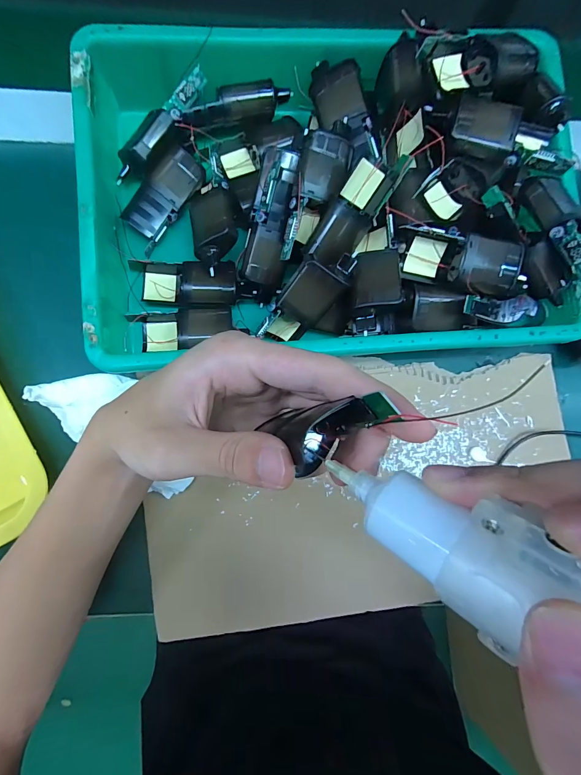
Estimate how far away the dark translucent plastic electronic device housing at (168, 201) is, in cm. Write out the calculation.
Edge pixels: (180, 146), (145, 257)
Actual span ≈ 9.6 cm
Span in the image = √((180 − 145)² + (257 − 146)²) = 116 px
Focal length ≈ 350 px
Distance from the camera = focal length × actual span / span in the image = 350 × 9.6 / 116 = 29.0 cm
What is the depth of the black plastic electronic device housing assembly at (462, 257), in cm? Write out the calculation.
Edge pixels: (400, 252), (525, 278)
Actual span ≈ 9.1 cm
Span in the image = √((525 − 400)² + (278 − 252)²) = 128 px
Distance from the camera = focal length × actual span / span in the image = 350 × 9.1 / 128 = 24.9 cm
